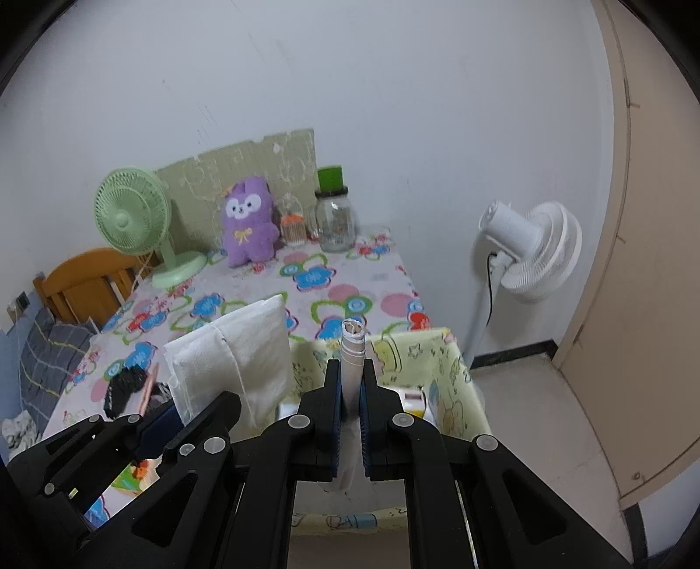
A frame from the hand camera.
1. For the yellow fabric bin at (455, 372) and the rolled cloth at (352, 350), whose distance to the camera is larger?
the yellow fabric bin
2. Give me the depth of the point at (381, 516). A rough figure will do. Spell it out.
eleven centimetres
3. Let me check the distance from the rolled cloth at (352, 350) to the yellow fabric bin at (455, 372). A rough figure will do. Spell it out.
thirteen centimetres
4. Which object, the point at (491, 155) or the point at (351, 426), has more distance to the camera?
the point at (491, 155)
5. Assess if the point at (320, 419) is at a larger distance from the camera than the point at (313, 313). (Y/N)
N
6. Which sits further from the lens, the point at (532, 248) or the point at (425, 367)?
the point at (532, 248)
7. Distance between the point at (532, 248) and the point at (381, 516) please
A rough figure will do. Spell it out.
sixty-six centimetres
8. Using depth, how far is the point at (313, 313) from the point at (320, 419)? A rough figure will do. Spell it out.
thirty-five centimetres
